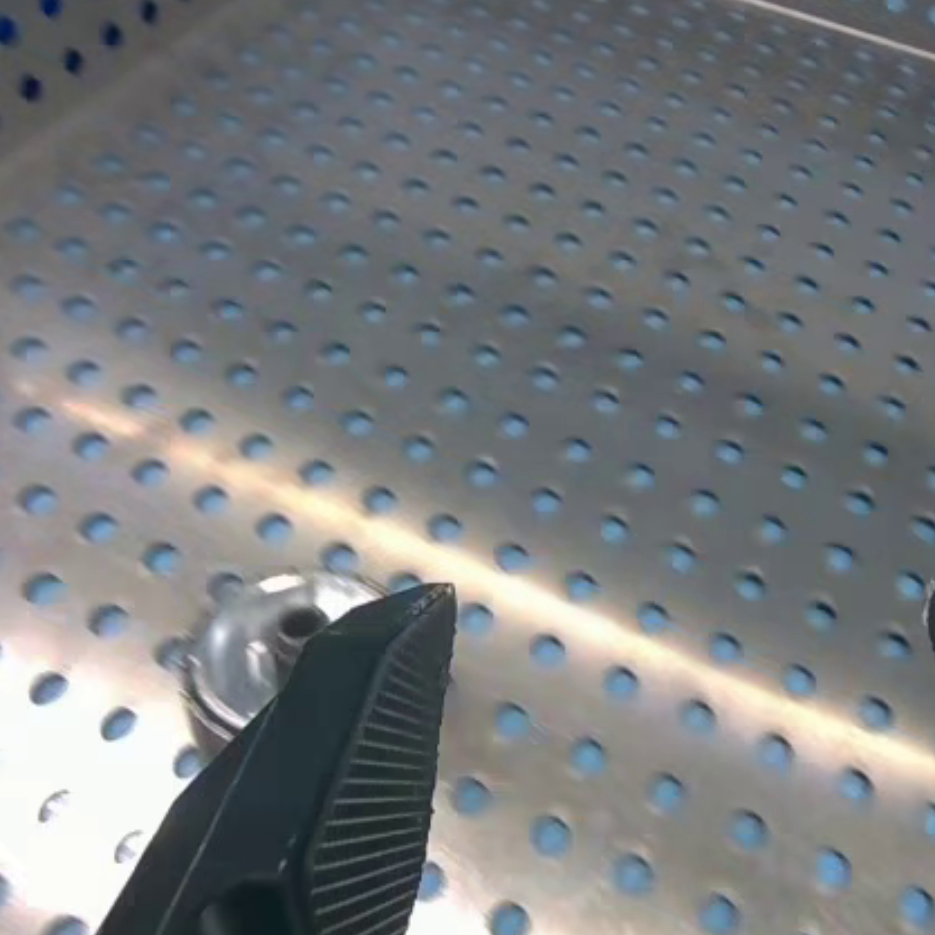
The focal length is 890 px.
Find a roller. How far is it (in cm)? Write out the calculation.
Location: (267, 642)
Edges: (187, 705), (327, 572)
Size in pixels = √((327 - 187)² + (705 - 572)²) = 193 px
Actual size ≈ 4.3 cm
Distance from the camera = focal length · actual size / size in pixels = 890 · 4.3 / 193 = 19.8 cm
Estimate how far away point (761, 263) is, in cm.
30.5
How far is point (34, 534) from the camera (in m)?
0.22
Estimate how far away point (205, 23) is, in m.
0.35
